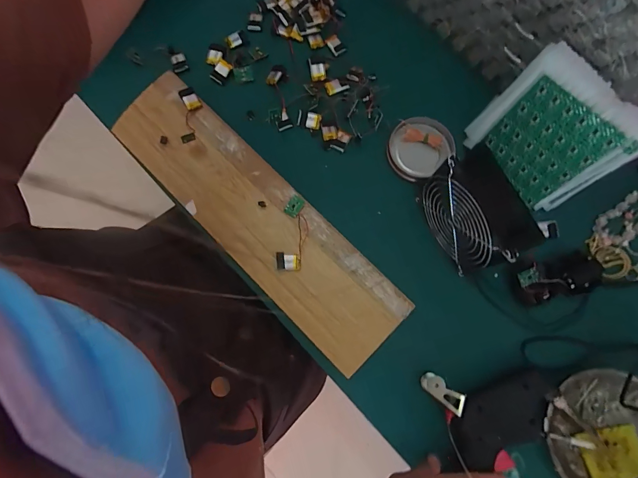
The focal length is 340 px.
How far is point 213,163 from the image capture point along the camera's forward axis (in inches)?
18.14

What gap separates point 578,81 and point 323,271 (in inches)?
13.71

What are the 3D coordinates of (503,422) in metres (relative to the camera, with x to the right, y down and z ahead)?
(0.200, 0.199, 0.372)

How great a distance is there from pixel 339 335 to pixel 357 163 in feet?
0.744

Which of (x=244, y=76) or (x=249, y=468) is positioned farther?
(x=244, y=76)

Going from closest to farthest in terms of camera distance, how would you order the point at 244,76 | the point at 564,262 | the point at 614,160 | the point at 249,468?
the point at 249,468 < the point at 614,160 < the point at 564,262 < the point at 244,76

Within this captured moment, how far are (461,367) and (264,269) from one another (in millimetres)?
260

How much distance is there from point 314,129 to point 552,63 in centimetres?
28.2

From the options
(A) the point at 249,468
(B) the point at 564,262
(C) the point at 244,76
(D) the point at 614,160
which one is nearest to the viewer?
(A) the point at 249,468

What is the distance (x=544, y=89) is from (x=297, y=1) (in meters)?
0.356

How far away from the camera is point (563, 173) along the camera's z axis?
16.16 inches

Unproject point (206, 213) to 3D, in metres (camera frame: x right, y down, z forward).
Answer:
(-0.147, -0.033, 0.449)

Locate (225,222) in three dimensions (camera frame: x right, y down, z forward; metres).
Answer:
(-0.121, -0.021, 0.444)

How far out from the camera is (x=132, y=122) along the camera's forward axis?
1.552ft

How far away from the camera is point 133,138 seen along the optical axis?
0.470 m

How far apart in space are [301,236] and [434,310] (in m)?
0.190

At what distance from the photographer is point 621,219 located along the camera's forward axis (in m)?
0.449

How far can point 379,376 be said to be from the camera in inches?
16.20

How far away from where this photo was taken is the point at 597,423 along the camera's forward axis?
39.8 centimetres

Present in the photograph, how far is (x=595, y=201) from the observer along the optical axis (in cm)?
45.3

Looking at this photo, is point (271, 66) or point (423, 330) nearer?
point (423, 330)

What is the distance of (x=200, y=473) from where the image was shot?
23.8 cm

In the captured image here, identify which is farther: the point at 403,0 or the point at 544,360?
the point at 403,0
